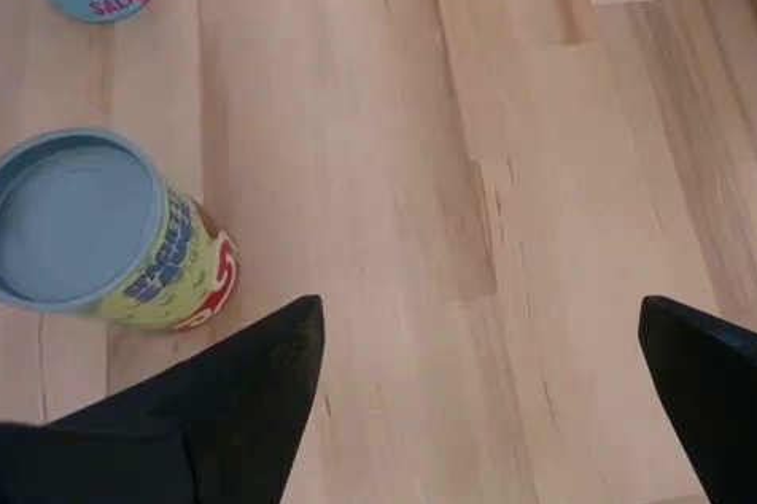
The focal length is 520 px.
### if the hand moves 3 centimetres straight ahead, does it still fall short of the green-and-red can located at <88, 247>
yes

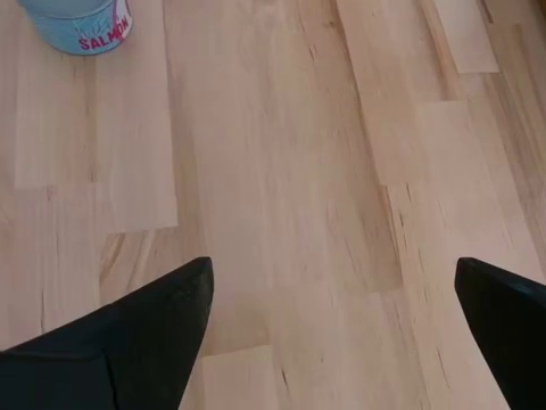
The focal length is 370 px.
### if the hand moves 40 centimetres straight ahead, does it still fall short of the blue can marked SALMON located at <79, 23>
no

